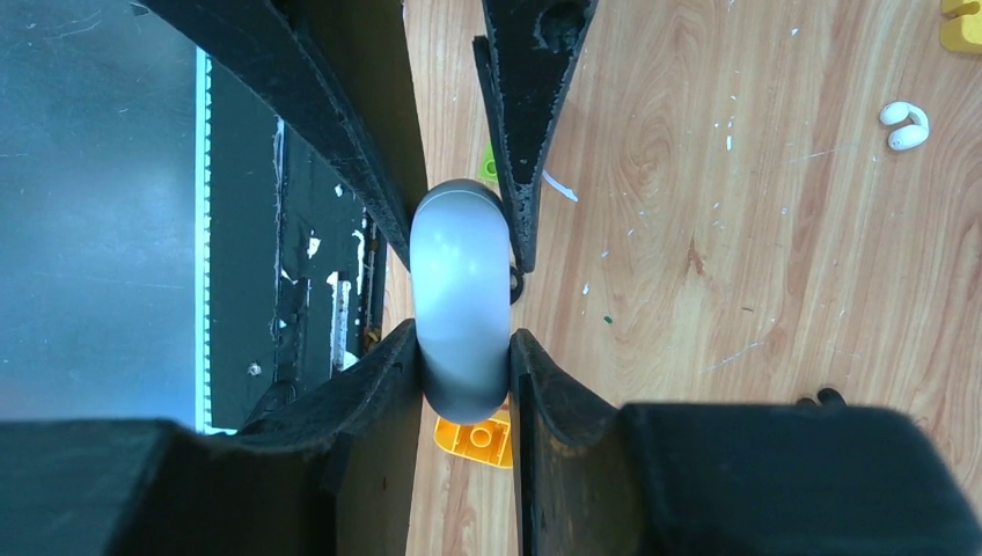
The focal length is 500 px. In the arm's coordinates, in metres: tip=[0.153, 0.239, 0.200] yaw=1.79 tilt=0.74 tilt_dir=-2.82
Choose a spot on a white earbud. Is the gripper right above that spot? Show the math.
White earbud: pixel (901, 110)
Where the gripper would land: (466, 335)
Offset right in the image: about 0.225 m
Offset up in the image: about 0.088 m
Image right, in the arm's axes = (cos(yaw), sin(yaw)) = (cos(1.79), sin(1.79)) = (-0.217, 0.976)
Image up, in the arm's axes = (-sin(yaw), cos(yaw)) = (-0.976, -0.217)
Move = offset right * image right + offset up * image up = 0.225 * (-0.217, 0.976) + 0.088 * (-0.976, -0.217) = (-0.135, 0.201) m
New position = tip + move = (0.153, 0.239) + (-0.135, 0.201) = (0.018, 0.440) m
Distance to move = sqrt((-0.135)^2 + 0.201^2) = 0.242 m
Lined up (within 0.02 m)? 0.242 >= 0.02, so no
